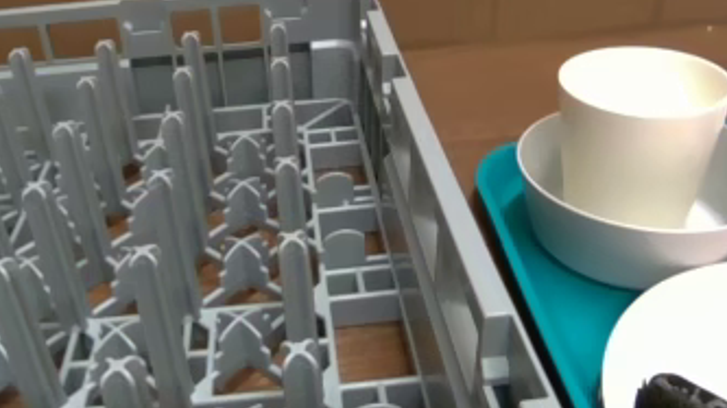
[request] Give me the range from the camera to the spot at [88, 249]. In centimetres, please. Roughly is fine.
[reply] 35
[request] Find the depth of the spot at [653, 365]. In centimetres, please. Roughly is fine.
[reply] 30
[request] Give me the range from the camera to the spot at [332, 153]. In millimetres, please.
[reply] 448
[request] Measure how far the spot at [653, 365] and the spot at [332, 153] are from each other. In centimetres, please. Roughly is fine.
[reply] 22
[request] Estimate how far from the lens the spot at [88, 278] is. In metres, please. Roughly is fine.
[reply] 0.35
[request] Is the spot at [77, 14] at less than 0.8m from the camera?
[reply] yes
